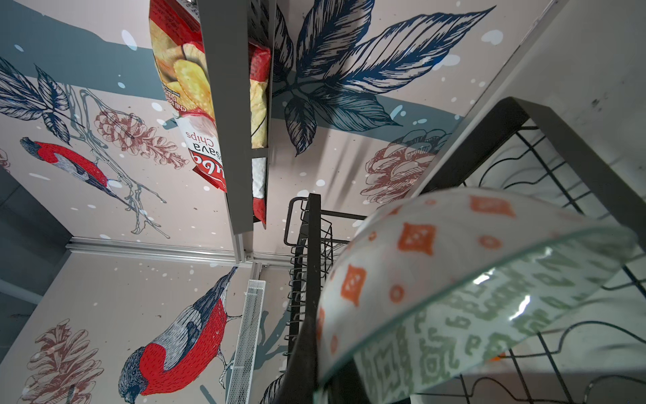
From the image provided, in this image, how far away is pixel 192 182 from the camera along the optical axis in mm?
571

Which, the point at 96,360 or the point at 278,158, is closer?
the point at 278,158

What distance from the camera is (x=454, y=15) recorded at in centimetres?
31.3

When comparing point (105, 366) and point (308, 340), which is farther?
point (105, 366)

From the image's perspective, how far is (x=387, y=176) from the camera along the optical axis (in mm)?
547

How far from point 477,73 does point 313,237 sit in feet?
1.17

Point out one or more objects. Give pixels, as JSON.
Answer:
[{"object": "grey-green patterned bowl", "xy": [454, 279]}]

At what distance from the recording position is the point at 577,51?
24.3cm

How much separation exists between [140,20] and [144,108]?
0.15m

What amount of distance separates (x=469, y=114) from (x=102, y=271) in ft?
3.53

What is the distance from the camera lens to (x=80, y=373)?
1.927 ft

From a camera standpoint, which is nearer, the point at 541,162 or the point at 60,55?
the point at 541,162

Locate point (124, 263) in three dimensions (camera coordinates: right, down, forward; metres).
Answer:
(-0.652, 0.199, 0.748)

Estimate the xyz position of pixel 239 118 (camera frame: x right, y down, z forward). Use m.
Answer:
(-0.089, -0.081, 0.244)

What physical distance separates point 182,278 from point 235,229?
1.703ft

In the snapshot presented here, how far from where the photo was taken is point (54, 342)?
1.995ft

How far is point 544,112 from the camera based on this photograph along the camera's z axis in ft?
0.73

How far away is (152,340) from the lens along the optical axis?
65.6cm
